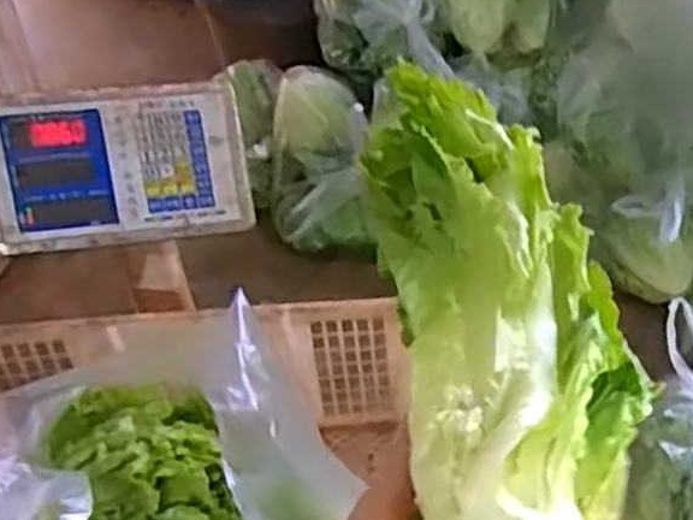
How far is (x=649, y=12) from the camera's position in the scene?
44.74 inches

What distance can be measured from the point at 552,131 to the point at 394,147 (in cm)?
86.9

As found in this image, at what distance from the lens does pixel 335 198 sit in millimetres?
1268

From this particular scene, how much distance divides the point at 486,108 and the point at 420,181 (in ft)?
0.146

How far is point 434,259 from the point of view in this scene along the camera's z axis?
0.374 m

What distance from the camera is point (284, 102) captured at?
4.290 feet

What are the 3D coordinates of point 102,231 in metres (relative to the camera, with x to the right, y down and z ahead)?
(-0.227, -0.023, 0.914)

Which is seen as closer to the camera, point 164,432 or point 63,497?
point 63,497

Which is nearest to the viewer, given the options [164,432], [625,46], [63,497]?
[63,497]

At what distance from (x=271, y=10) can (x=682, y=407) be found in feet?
3.251

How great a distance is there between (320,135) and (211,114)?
39.3 centimetres

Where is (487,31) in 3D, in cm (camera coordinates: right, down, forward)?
(22.4, -34.8, 135.7)

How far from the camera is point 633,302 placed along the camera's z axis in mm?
1150

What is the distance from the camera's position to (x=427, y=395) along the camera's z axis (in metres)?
0.342

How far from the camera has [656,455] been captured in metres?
0.819

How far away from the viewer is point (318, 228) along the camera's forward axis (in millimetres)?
1271

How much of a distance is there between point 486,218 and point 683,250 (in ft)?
2.703

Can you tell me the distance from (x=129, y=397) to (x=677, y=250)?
2.274 feet

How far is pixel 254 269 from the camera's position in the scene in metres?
1.329

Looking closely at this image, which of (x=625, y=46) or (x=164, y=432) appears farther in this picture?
(x=625, y=46)

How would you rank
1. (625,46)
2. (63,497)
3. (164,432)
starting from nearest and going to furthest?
(63,497) < (164,432) < (625,46)

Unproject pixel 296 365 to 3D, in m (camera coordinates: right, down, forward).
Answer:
(-0.047, 0.110, 0.913)
